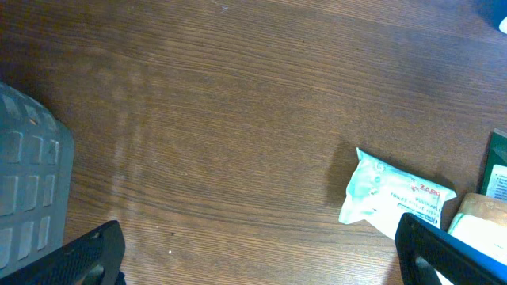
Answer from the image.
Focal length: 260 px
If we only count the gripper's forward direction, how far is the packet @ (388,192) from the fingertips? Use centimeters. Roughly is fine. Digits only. 14
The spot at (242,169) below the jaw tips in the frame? no
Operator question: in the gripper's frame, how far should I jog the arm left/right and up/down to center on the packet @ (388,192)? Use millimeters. right by 139 / down by 89
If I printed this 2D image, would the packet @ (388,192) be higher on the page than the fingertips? yes
